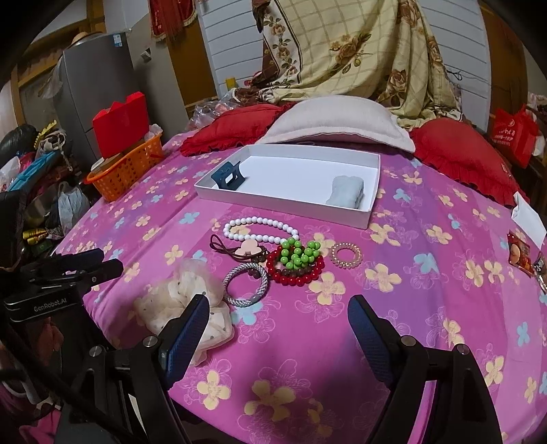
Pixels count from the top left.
The direct distance between the spot at [439, 140] and the white tray at pixel [350, 217] works out to 15.8 inches.
Of the two, the grey clip at pixel [347, 191] and the spot at [439, 140], the one nearest the camera is the grey clip at pixel [347, 191].
Between the spot at [291, 375] and the white tray at pixel [350, 217], the lens is nearest to the spot at [291, 375].
As far as I can tell, the cream dotted scrunchie at pixel [178, 301] is 8.6 inches from the camera.
The distance between the lens and the spot at [410, 219] is 11.0 inches.
The distance from the camera to the spot at [162, 394] comes out to 1.8 inches.
